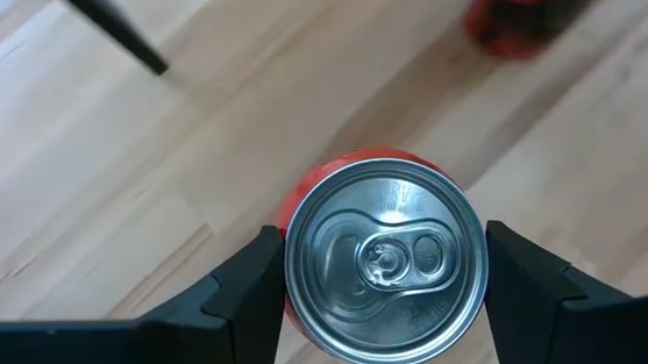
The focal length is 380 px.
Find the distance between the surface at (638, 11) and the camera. Maybe 0.243 metres.
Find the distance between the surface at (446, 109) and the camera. Maybe 0.246 metres.
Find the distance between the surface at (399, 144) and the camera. Maybe 0.246 metres.
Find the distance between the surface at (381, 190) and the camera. Maybe 0.098 metres.
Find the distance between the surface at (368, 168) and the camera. Maybe 0.098 metres.
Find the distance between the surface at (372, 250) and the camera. Maybe 0.096 metres.
